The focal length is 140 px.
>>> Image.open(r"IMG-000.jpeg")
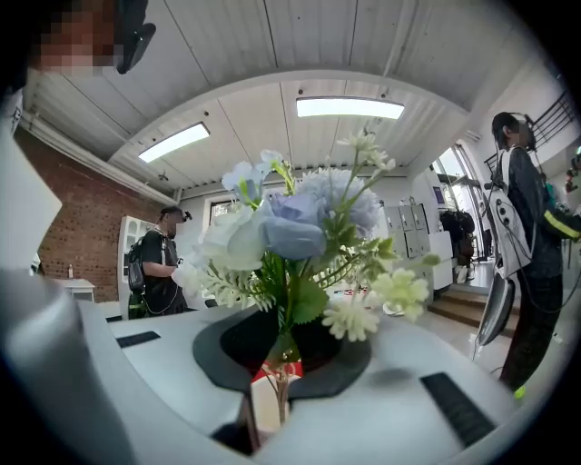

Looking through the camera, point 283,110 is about 1.4m away.
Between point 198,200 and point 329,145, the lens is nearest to point 329,145.
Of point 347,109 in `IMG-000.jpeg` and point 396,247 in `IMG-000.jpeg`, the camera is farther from point 396,247 in `IMG-000.jpeg`.
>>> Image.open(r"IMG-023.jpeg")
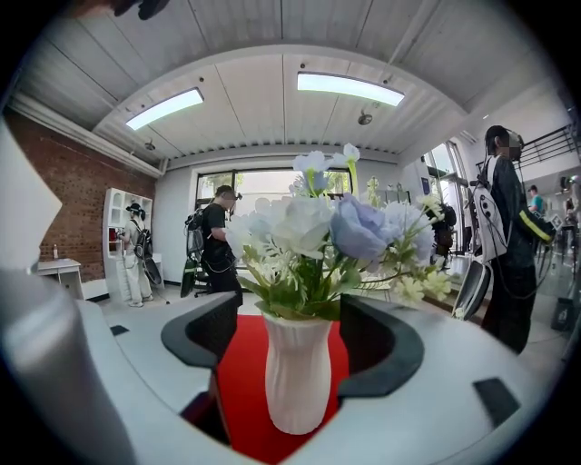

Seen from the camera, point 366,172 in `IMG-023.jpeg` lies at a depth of 2.7m.
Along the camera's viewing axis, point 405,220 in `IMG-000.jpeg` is 1.9m out.
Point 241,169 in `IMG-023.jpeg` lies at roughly 2.9m from the camera.
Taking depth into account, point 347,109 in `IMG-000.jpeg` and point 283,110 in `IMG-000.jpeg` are 0.8m apart.
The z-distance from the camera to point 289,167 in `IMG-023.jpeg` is 3.0m.
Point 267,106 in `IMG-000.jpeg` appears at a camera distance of 1.3m.
